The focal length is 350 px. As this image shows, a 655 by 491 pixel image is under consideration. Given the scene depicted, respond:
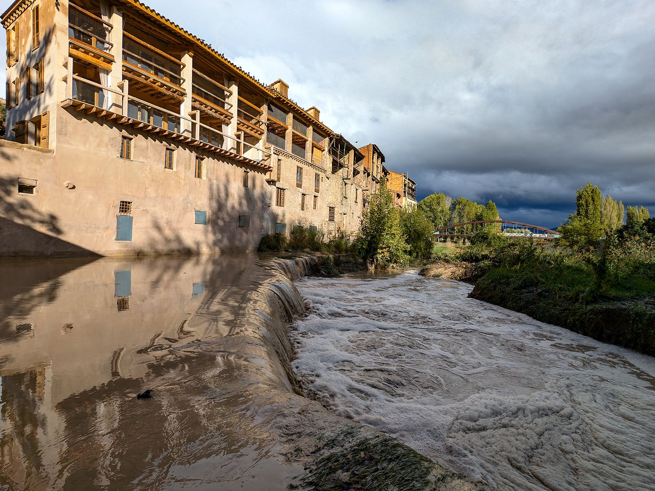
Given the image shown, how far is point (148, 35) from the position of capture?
17250 mm

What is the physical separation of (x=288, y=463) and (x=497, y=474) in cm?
228

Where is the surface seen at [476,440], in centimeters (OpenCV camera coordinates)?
(169, 223, 399)

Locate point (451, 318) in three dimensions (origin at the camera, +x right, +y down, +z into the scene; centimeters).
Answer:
(363, 216, 1034)

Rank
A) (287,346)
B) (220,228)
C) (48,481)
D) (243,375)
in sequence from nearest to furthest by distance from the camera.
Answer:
(48,481) → (243,375) → (287,346) → (220,228)

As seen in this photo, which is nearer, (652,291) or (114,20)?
(652,291)

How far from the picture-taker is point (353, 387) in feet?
16.9

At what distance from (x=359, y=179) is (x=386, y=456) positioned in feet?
133

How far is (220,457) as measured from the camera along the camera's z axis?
2.30 metres

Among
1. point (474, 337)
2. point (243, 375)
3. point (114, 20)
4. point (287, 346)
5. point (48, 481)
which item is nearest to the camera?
point (48, 481)

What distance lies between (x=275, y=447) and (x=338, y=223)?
103 feet

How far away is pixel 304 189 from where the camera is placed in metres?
28.2

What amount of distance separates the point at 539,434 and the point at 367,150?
43.9m

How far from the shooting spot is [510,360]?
6.91 m

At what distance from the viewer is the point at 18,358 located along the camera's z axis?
3539 mm

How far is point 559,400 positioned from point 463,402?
1.54 m

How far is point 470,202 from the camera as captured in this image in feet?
244

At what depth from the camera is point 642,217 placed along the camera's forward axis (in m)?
60.0

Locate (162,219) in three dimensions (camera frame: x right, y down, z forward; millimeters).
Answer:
(-8037, -1231, 16426)

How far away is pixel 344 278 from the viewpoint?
18603 millimetres

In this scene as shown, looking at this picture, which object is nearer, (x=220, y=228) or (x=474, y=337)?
(x=474, y=337)

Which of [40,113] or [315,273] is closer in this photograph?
[40,113]

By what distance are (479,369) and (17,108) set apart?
20.5 m
